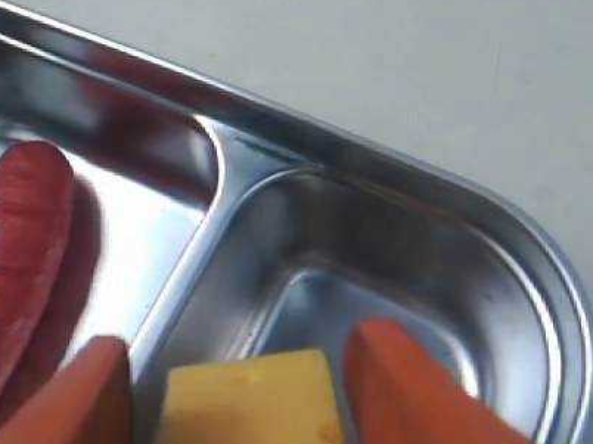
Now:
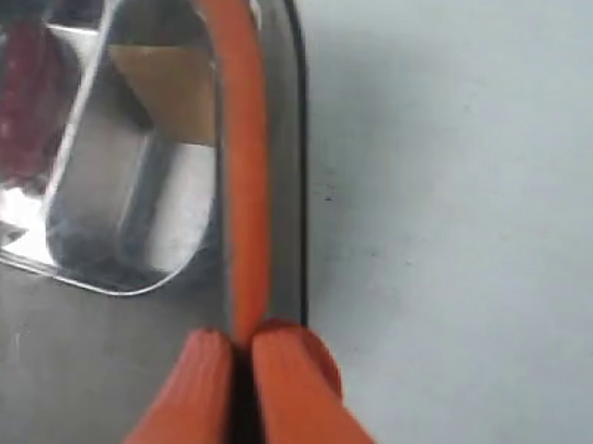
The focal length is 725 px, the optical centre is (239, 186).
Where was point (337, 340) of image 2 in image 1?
out of view
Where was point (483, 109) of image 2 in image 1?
out of view
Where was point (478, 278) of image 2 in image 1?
out of view
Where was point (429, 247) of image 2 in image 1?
out of view
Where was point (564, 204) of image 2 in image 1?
out of view
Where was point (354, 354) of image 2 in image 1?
out of view
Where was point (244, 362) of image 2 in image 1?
on the gripper
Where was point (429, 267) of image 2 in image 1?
out of view
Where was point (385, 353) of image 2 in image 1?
out of view
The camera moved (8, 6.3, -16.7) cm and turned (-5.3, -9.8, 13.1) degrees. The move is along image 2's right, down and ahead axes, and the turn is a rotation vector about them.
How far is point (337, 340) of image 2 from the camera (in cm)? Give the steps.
Match in image 1: out of view, so can't triangulate
Depth ≈ 31.5 cm
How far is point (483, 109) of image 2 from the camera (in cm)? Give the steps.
Match in image 1: out of view, so can't triangulate
Depth ≈ 31.7 cm
